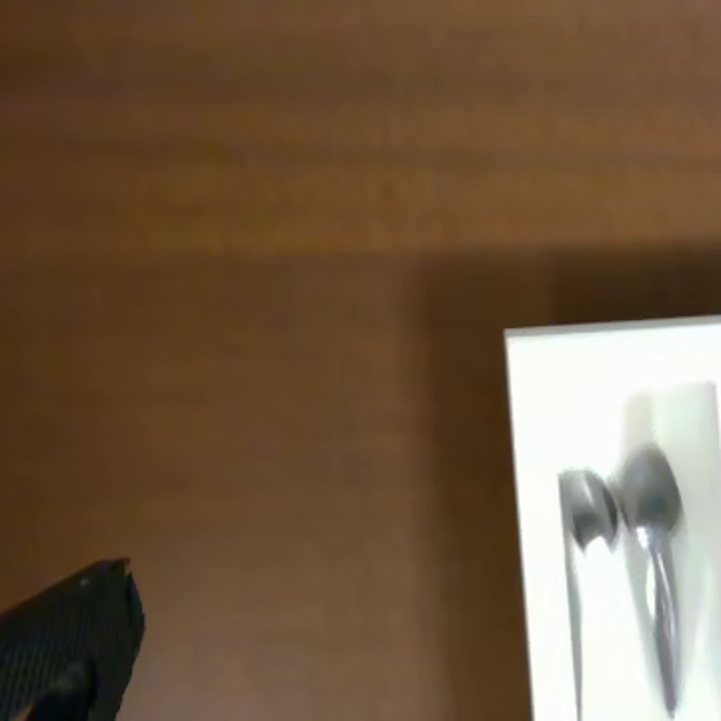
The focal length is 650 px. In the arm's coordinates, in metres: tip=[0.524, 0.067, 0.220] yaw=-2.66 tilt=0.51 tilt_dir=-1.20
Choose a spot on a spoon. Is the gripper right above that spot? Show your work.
Spoon: pixel (647, 483)
Where the gripper would land: (424, 452)
Gap right in the image ≈ 0.113 m
Gap up in the image ≈ -0.015 m
Image right, in the arm's axes = (cos(yaw), sin(yaw)) = (cos(-2.66), sin(-2.66)) = (-0.886, -0.463)
Image up, in the arm's axes = (-sin(yaw), cos(yaw)) = (0.463, -0.886)
Move = gap right × image right + gap up × image up = 0.113 × (-0.886, -0.463) + (-0.015) × (0.463, -0.886) = (-0.107, -0.039) m
New position = tip + move = (0.524, 0.067) + (-0.107, -0.039) = (0.417, 0.028) m
Length of the move = √((-0.107)² + (-0.039)²) = 0.114 m
Lined up (within 0.02 m)? 0.114 ≥ 0.02, so no
